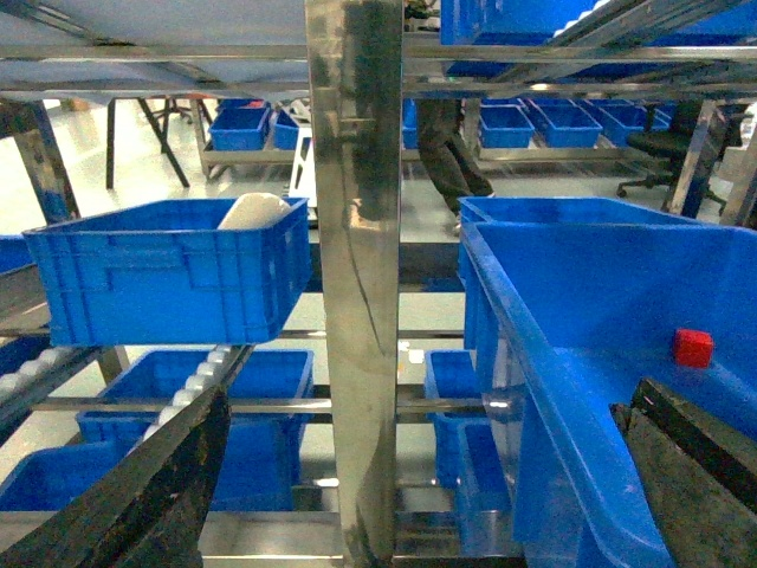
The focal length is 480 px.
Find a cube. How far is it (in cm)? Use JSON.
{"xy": [692, 347], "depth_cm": 59.6}
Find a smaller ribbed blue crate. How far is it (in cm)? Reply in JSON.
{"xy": [167, 279], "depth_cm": 63.3}
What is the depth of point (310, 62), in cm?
20.8
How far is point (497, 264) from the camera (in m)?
0.440
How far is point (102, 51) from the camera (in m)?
0.406
